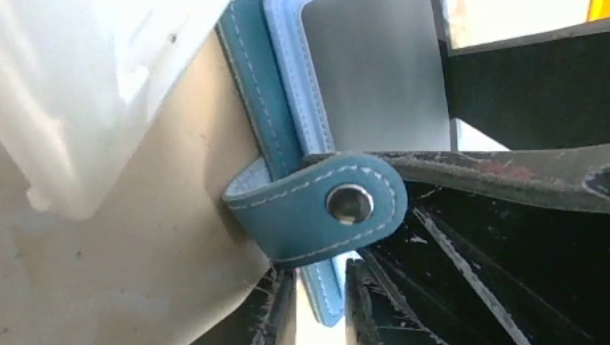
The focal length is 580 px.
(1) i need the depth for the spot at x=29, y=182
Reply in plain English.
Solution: Estimated at 4.0 inches.
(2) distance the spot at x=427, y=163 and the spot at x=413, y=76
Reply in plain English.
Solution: About 2.7 inches apart.
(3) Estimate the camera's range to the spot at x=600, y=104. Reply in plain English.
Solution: It's roughly 6.3 inches from the lens.
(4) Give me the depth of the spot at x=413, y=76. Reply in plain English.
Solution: I'd estimate 6.9 inches.
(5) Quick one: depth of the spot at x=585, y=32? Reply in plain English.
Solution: It's 6.1 inches away.
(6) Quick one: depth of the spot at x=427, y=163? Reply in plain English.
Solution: 4.5 inches, roughly.
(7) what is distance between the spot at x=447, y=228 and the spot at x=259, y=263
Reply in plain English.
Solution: Roughly 2.1 inches in a straight line.
